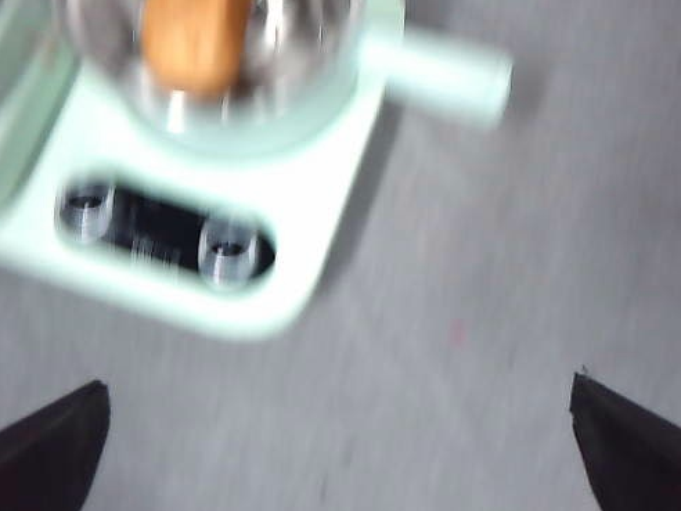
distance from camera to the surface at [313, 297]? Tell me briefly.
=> Roughly 0.420 meters.
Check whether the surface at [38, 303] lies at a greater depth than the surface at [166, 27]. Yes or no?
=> Yes.
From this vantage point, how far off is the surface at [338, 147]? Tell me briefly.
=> Somewhere near 0.383 meters.
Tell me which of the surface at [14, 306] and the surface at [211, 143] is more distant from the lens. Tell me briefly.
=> The more distant is the surface at [14, 306].
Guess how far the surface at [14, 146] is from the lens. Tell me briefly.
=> The camera is 0.357 meters from the surface at [14, 146].
